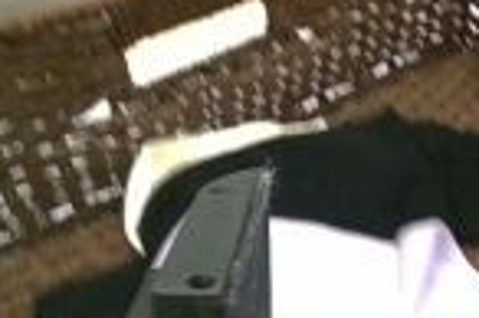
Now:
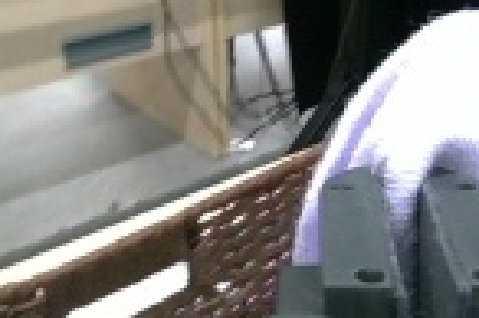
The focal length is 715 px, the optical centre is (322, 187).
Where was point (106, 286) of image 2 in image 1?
[177, 16]
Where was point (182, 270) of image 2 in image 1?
[258, 9]
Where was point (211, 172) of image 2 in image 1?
out of view
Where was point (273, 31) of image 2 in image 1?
out of view
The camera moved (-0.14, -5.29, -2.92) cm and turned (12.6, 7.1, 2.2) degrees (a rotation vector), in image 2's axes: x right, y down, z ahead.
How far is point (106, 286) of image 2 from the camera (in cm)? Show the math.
Match in image 1: (177, 16)
Lens distortion: small
Corrected for the turn = (177, 16) rotated by (-12.6, -7.1, -2.2) degrees = (83, 181)
Shift in y = 181 − 286 = -105 px
Pixels from centre = 181 − 187 = -6 px
Depth = (focal length × move down − pixels from centre × move ahead) ÷ shift = (715 × (-5.29) − (-6) × (-2.92)) ÷ (-105) = (-3782.35 − 17.52) ÷ (-105) = -3799.87 ÷ (-105) = 36.2 cm
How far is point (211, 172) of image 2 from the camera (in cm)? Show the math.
Match in image 1: out of view, so can't triangulate
Estimated depth ≈ 185.3 cm
